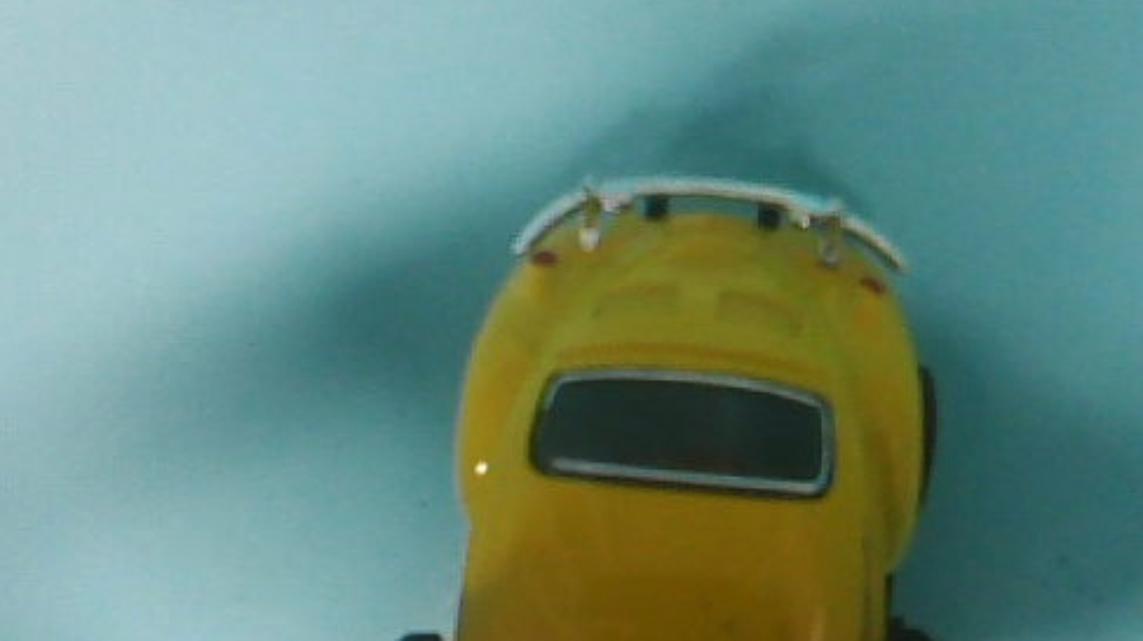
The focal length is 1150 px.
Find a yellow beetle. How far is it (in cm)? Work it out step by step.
Pixel: (695, 416)
Opposite edges: (461, 610), (883, 638)
Size in pixels = √((883 - 461)² + (638 - 610)²) = 423 px
Physical size ≈ 3.7 cm
Depth = focal length · physical size / size in pixels = 1150 · 3.7 / 423 = 10.1 cm
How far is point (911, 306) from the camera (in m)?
0.129
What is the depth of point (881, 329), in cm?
11.1
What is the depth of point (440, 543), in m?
0.142
